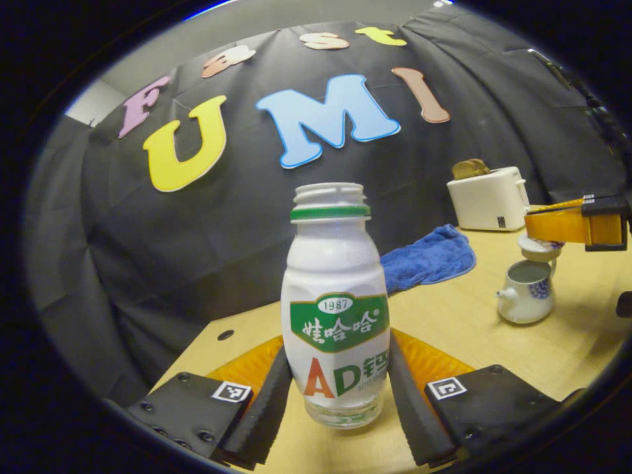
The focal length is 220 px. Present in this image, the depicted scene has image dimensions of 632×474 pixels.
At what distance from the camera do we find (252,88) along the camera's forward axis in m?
0.42

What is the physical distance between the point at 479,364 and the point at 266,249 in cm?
46.7

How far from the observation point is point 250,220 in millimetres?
470

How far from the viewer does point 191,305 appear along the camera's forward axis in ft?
1.66

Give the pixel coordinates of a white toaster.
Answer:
(487, 197)

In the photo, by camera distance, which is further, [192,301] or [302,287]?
[192,301]

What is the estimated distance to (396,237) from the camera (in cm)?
50.2

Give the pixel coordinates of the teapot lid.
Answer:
[540,246]

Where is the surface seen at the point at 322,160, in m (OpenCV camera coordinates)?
(0.013, -0.203, 0.458)

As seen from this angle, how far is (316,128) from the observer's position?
17.36 inches

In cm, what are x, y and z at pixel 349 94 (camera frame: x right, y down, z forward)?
(7.8, -43.2, 43.2)

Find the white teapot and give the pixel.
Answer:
(526, 292)

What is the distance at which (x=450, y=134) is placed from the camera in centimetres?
47.7

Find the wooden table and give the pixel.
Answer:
(459,323)

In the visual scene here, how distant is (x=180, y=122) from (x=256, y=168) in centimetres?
32.1

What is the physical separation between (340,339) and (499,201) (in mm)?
454

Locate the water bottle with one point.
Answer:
(335, 303)

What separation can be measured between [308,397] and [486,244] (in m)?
0.41

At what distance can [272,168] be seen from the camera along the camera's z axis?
0.45 meters

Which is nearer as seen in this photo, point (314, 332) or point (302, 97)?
point (314, 332)

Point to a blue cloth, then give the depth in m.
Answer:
(430, 258), 0.327 m

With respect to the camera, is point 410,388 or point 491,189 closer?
point 410,388

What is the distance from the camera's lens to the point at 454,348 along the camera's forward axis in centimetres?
13.9
